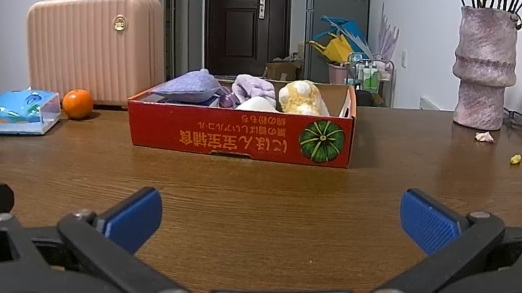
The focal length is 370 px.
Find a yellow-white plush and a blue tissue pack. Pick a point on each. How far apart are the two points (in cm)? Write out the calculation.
Yellow-white plush: at (304, 98), depth ~ 53.2 cm
Blue tissue pack: at (20, 114), depth ~ 50.9 cm
Gap in the image plane ~ 47.7 cm
Depth gap = 53.2 - 50.9 = 2.3 cm
Distance = sqrt(gap in the image plane**2 + depth gap**2) = sqrt(47.7**2 + 2.3**2) = 47.8 cm
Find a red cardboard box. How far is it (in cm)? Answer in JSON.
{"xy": [240, 141], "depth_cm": 49.1}
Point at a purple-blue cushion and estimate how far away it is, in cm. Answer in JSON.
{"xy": [190, 84], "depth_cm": 53.3}
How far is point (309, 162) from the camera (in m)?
0.48
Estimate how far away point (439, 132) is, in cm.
63.7
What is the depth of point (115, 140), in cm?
53.9
